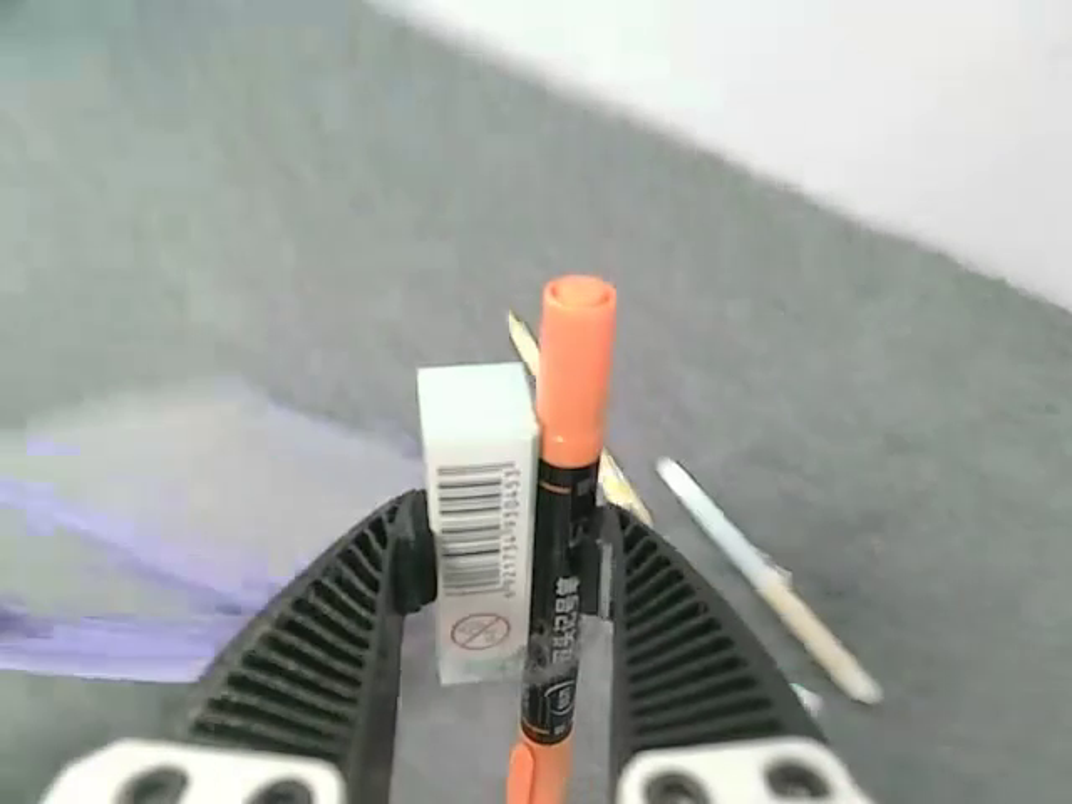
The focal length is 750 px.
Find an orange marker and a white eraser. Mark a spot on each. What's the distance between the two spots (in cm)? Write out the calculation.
Orange marker: at (568, 386), depth ≈ 11.1 cm
White eraser: at (478, 486), depth ≈ 11.9 cm
Difference across the image ≈ 2.1 cm
Depth difference = 11.9 - 11.1 = 0.8 cm
Total distance = √(difference across the image² + depth difference²) = √(2.1² + 0.8²) = 2.2 cm
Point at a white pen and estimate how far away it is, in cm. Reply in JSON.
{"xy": [756, 570], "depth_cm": 39.0}
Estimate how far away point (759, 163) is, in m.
0.492
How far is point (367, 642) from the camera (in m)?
0.096
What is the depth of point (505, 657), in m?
0.143
